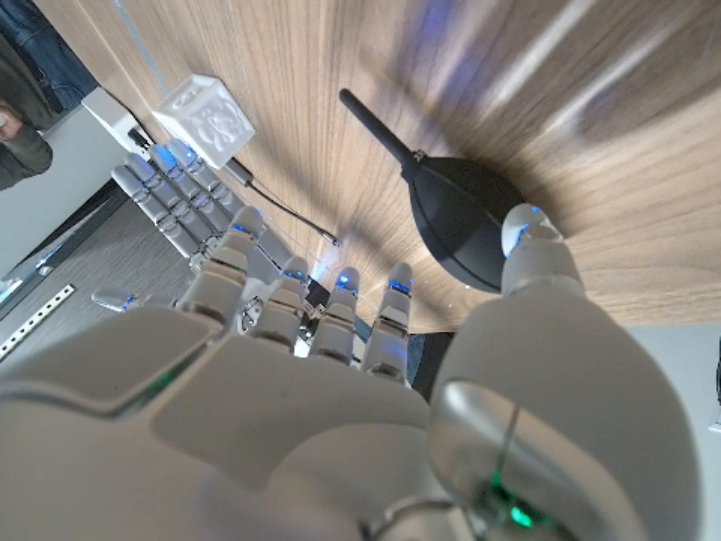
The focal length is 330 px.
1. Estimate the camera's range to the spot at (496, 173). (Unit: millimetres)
Somewhere near 175 mm.
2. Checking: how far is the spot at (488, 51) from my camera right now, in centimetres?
Around 12.8 cm.
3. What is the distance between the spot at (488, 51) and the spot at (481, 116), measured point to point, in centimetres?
Close to 2.9 cm.
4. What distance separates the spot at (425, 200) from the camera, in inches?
The camera is 6.6 in from the spot at (425, 200).
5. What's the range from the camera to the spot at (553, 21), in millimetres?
Estimated at 105 mm.
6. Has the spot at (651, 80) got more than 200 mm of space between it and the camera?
Nope
